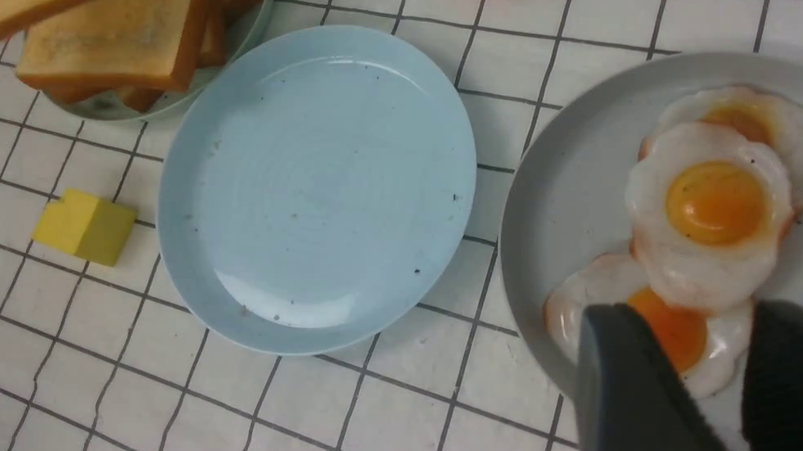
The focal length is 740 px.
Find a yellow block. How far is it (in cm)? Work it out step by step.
Position in the image: (86, 223)
Endpoints: (73, 255), (94, 197)
Apparent size = sqrt((94 - 73)^2 + (255 - 197)^2) = 62 px
True size ≈ 3.5 cm
Distance = focal length * true size / apparent size = 740 * 3.5 / 62 = 41.8 cm
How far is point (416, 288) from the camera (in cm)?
37.7
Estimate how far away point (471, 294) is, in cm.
37.4
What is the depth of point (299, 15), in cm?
46.8
